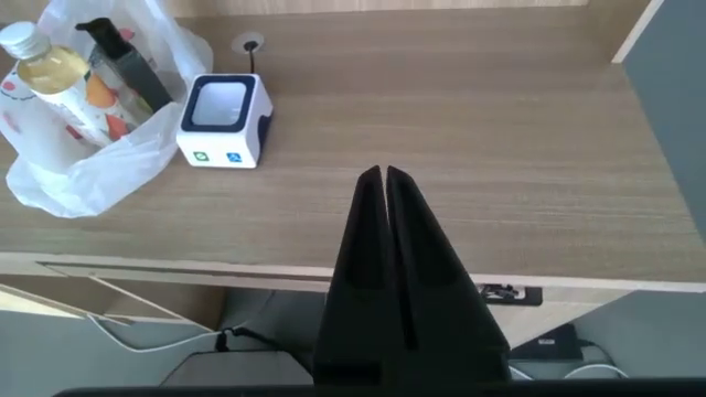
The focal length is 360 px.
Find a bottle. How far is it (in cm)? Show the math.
Position in the image: (57, 75)
Edge pixels: (45, 102), (86, 61)
Span in pixels = sqrt((86 - 45)**2 + (102 - 61)**2) = 58 px
Physical span ~ 6.8 cm
Depth = focal length * physical span / span in pixels = 360 * 6.8 / 58 = 42.2 cm
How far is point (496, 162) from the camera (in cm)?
44.8
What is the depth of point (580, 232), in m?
0.396
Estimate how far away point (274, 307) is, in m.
1.058
